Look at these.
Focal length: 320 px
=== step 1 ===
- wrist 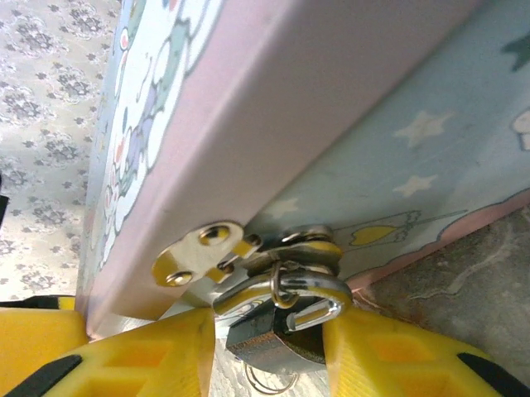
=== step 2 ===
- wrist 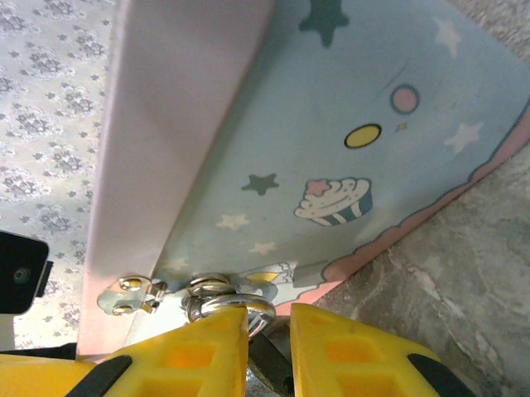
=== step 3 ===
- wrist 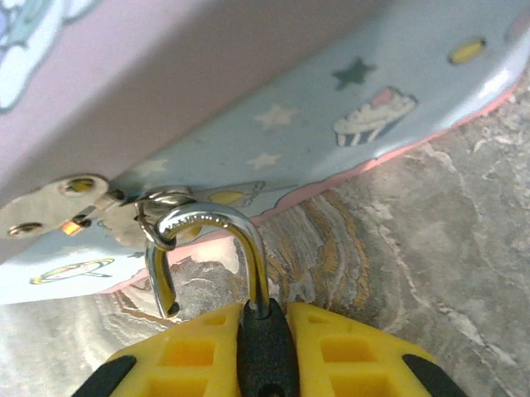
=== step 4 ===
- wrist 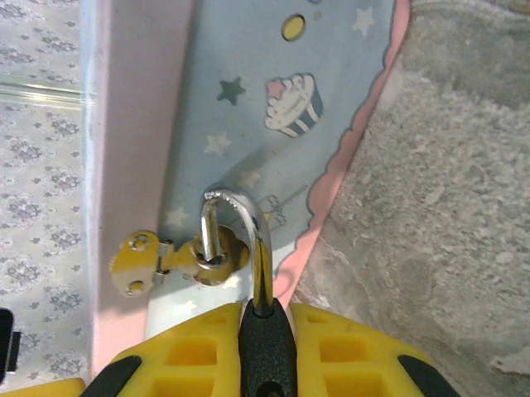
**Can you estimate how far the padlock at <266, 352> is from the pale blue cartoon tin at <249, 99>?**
About 0.061 m apart.

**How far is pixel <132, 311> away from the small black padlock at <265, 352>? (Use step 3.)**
Around 0.083 m, point to point.

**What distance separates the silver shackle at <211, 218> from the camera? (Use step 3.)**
About 0.073 m from the camera.

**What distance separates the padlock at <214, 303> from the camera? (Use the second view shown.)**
The padlock at <214, 303> sits about 0.096 m away.

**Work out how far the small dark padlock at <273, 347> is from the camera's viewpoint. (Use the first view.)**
The depth is 0.090 m.

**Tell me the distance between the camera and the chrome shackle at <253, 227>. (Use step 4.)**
Looks like 0.092 m.

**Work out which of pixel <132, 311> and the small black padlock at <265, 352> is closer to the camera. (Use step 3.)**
The small black padlock at <265, 352> sits closer.

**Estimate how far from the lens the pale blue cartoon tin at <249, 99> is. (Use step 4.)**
About 0.082 m from the camera.

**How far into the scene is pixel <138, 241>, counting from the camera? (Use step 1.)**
I'd say 0.053 m.

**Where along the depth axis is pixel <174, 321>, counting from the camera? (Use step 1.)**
Close to 0.080 m.

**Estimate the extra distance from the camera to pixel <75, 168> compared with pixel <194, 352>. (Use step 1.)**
By about 0.501 m.

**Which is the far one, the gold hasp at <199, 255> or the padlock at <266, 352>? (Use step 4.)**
My answer is the gold hasp.

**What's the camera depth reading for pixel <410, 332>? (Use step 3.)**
Around 0.081 m.

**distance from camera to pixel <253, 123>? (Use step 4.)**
0.086 m.

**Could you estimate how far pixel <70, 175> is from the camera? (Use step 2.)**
The depth is 0.607 m.

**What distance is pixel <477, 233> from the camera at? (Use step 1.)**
It's about 0.077 m away.

